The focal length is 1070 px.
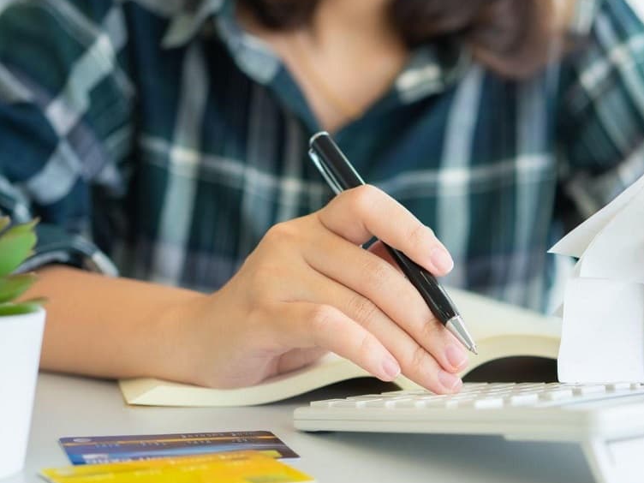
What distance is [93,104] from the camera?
3.71 ft

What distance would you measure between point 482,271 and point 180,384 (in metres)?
0.63

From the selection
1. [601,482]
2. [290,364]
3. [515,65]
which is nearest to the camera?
[601,482]

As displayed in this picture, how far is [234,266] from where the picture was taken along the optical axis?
1.24 metres

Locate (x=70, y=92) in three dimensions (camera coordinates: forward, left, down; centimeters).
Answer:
(109, 25, -15)

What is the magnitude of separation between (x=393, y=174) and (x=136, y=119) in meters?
0.30

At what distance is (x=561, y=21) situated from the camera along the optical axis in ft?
4.33

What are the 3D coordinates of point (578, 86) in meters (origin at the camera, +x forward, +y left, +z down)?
(1.30, -0.32, -0.19)

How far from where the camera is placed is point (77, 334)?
31.7 inches

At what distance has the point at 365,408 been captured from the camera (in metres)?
0.59

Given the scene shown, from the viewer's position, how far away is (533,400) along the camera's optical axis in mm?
517

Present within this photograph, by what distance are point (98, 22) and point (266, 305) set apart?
582mm

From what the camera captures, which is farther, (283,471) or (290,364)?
(290,364)

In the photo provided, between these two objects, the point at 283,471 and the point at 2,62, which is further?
the point at 2,62

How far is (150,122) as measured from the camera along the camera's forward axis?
1209mm

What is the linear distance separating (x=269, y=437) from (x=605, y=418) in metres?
0.22

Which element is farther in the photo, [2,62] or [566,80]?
[566,80]

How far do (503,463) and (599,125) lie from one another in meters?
0.80

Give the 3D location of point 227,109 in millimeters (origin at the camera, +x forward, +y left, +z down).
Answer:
(1226, 108, -151)

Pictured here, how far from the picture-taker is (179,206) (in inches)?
48.5

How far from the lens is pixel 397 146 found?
4.05ft

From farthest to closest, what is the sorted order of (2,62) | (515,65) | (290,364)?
(515,65) > (2,62) > (290,364)

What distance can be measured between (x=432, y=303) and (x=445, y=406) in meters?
0.11
